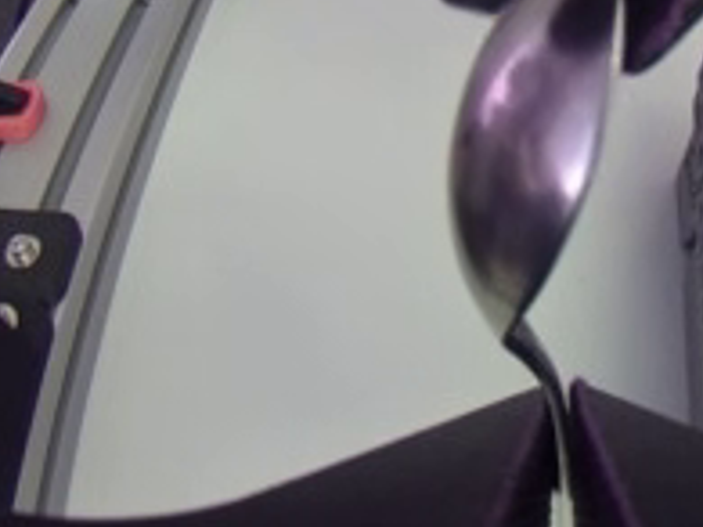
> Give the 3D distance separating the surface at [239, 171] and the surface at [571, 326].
Around 16.1 cm.
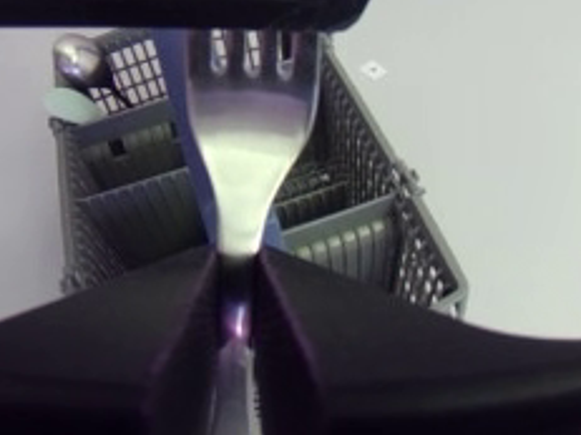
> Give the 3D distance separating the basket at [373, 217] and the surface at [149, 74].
Around 18.0 cm.
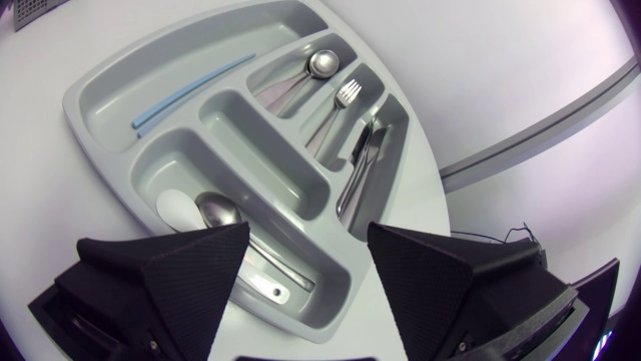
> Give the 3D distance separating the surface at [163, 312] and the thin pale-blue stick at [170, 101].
Around 18.1 cm.
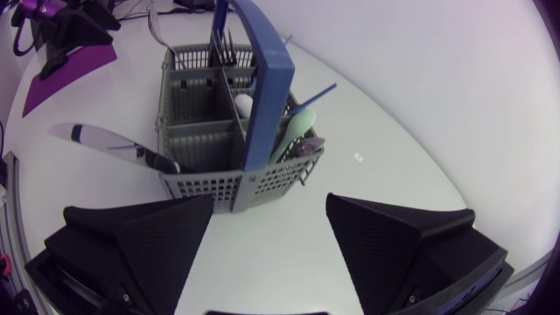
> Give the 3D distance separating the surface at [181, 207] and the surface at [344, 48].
Around 63.0 cm.
